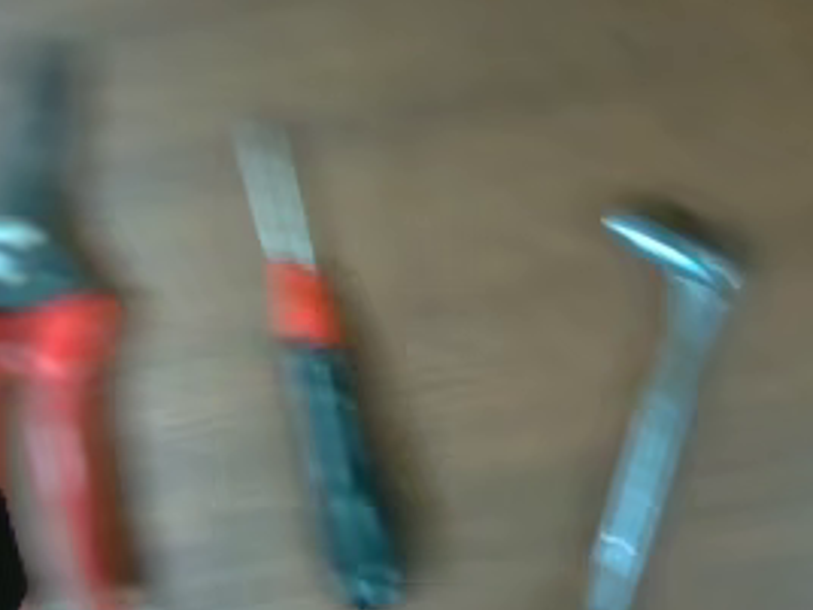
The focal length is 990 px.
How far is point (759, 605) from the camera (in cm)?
27.9
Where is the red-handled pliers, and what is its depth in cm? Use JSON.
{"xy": [22, 320], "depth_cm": 28.8}
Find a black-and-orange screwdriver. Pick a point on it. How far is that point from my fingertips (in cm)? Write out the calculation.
Where the fingertips would meet: pixel (492, 537), depth ≈ 9.5 cm
Black-and-orange screwdriver: pixel (317, 371), depth ≈ 28.1 cm
Ahead = object depth − fingertip depth = 28.1 − 9.5 = 18.6 cm
Right of the fingertips ≈ -5.1 cm
Down from the fingertips ≈ 2.1 cm
Total distance = √(ahead² + right² + down²) = √(18.6² + (-5.1)² + 2.1²) = 19.4 cm
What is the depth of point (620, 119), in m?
0.297
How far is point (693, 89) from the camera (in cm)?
29.8
